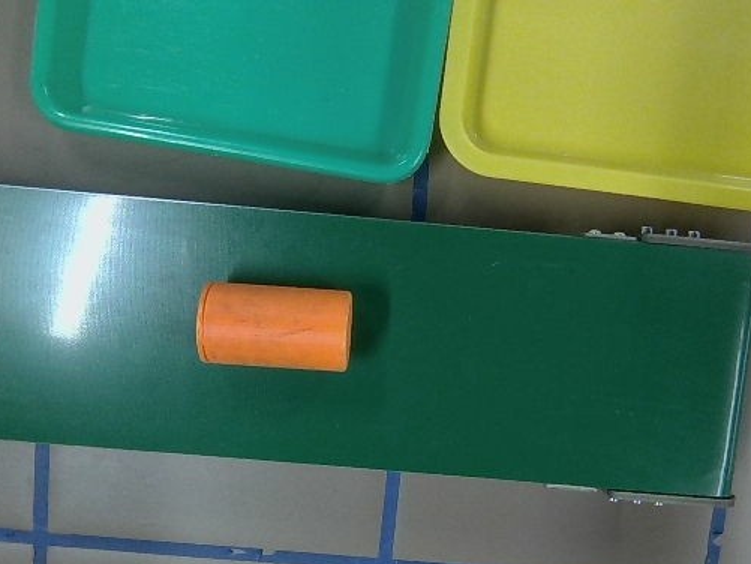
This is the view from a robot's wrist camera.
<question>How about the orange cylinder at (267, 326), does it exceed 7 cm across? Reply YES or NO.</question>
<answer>NO</answer>
